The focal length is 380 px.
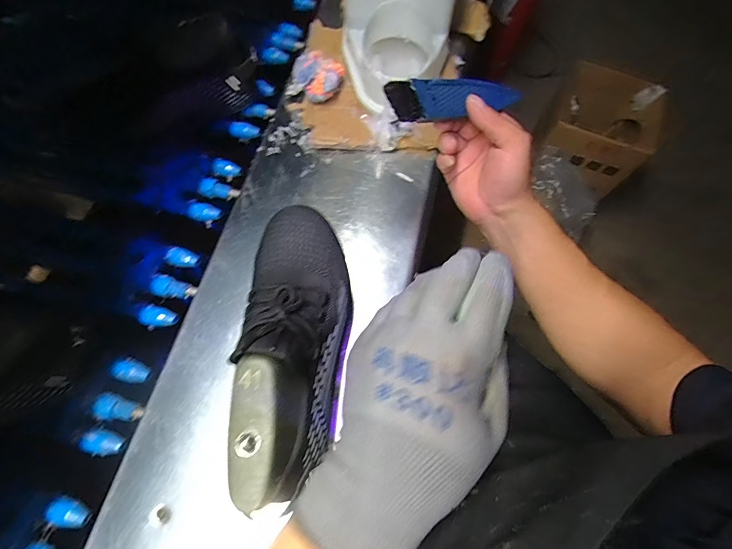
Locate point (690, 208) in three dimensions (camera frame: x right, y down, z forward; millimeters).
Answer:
(1145, -235, 1353)

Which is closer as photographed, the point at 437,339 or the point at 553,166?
the point at 437,339

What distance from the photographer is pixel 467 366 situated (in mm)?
179

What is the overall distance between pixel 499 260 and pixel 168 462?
1.156 ft

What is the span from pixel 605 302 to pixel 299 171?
36.3cm

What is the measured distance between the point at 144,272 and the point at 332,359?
10.90 inches

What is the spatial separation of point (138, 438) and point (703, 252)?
1.879 m

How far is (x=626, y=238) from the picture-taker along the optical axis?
1.429m

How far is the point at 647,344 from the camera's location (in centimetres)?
33.7

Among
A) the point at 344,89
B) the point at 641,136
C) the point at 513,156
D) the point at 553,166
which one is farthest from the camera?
the point at 641,136

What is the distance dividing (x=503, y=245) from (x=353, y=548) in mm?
290

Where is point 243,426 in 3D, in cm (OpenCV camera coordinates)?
(-8.6, 10.7, 27.0)

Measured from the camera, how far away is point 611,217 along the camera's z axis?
4.452ft

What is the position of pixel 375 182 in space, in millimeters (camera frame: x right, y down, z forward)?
(12, -114, 473)

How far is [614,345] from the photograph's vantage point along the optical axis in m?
0.349

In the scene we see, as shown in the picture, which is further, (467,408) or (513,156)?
(513,156)

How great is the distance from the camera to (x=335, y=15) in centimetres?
57.8

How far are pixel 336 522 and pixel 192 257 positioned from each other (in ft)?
1.230

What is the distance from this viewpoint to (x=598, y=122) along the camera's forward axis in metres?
1.266

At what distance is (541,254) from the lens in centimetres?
36.1

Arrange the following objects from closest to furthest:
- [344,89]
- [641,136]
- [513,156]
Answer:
1. [513,156]
2. [344,89]
3. [641,136]

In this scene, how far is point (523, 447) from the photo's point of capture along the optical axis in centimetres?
36.5

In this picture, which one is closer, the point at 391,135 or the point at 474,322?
the point at 474,322
